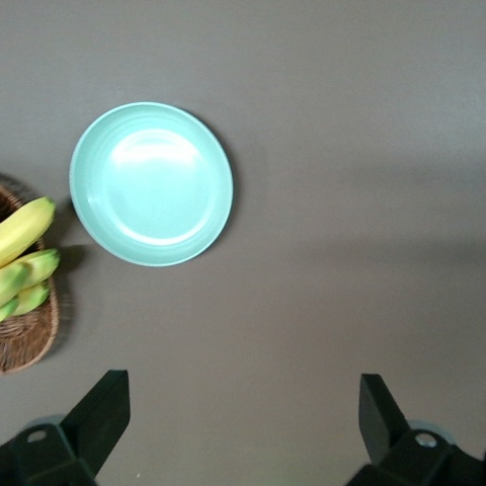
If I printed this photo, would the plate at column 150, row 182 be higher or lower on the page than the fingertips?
higher

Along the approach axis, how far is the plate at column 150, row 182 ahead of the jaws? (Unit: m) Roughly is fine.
0.34m

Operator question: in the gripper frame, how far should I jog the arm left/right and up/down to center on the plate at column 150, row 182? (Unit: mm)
left by 140mm and up by 114mm

